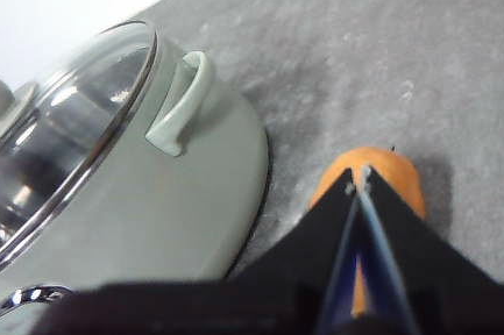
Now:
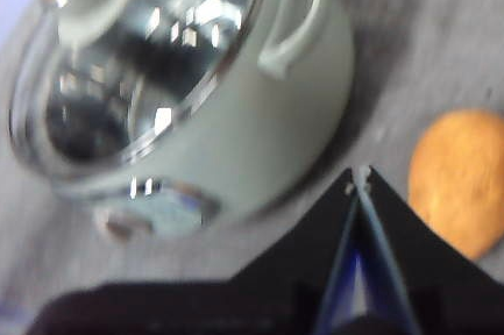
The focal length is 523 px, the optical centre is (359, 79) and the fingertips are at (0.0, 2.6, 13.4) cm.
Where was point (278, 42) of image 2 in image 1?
[168, 115]
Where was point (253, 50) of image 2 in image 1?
[141, 125]
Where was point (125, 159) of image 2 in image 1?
[1, 259]
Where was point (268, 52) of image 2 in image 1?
[156, 124]
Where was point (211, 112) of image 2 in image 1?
[94, 190]
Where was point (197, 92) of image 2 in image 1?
[73, 179]
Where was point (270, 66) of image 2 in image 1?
[160, 138]
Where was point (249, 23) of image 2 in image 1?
[136, 99]
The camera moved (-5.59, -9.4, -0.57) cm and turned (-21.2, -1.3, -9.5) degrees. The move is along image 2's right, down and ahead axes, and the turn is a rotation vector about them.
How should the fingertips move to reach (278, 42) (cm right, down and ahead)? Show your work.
Match in image 1: (168, 115)
Lens distortion: small
With the camera's turn undone = (168, 115) rotated by (21.2, 1.3, 9.5) degrees = (184, -116)
Parallax in y = -116 − 42 = -158 px
Pixels from centre = -116 − 79 = -195 px
Depth = (focal length × move down − pixels from centre × move ahead) / parallax = (523 × (-9.4) − (-195) × (-0.57)) / (-158) = (-4916.2 − 111.15) / (-158) = -5027.35 / (-158) = 31.8 cm
Right of the camera = (x − centre x) × depth / focal length = (278 − 359) × 31.8 / 523 = -4.9 cm
Down from the camera = (y − centre y) × depth / focal length = (42 − 79) × 31.8 / 523 = -2.2 cm
From the fingertips = (right, down, depth) − fingertips = (-4.9, -2.2, 31.8) − (0.0, 2.6, 13.4) = (-4.9, -4.8, 18.4) cm
Between the fingers? no
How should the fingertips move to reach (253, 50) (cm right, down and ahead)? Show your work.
Match in image 1: (141, 125)
Lens distortion: small
With the camera's turn undone = (141, 125) rotated by (21.2, 1.3, 9.5) degrees = (156, -109)
Parallax in y = -109 − 50 = -159 px
Pixels from centre = -109 − 79 = -188 px
Depth = (focal length × move down − pixels from centre × move ahead) / parallax = (523 × (-9.4) − (-188) × (-0.57)) / (-159) = (-4916.2 − 107.16) / (-159) = -5023.36 / (-159) = 31.6 cm
Right of the camera = (x − centre x) × depth / focal length = (253 − 359) × 31.6 / 523 = -6.4 cm
Down from the camera = (y − centre y) × depth / focal length = (50 − 79) × 31.6 / 523 = -1.8 cm
From the fingertips = (right, down, depth) − fingertips = (-6.4, -1.8, 31.6) − (0.0, 2.6, 13.4) = (-6.4, -4.4, 18.2) cm
Between the fingers? no
